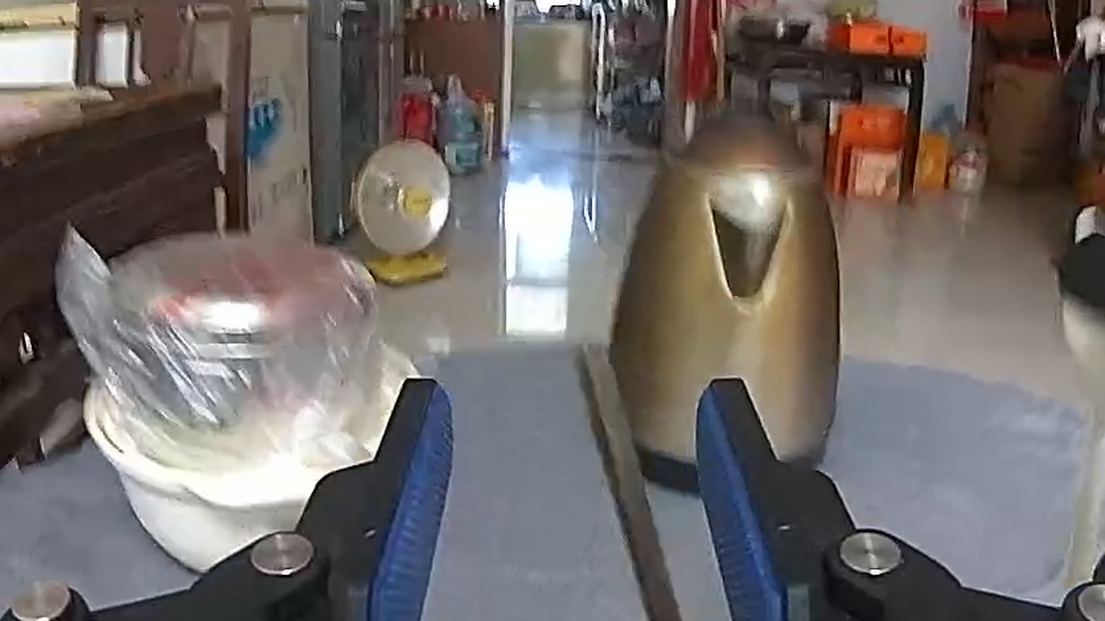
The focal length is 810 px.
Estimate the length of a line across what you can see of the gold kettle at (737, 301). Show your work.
True size ≈ 13.9 cm
Edges: (616, 301), (838, 301)
Apparent size = 838 − 616 = 222 px
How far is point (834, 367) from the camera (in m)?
0.503
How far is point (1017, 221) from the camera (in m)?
3.620
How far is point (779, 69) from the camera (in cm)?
407.7
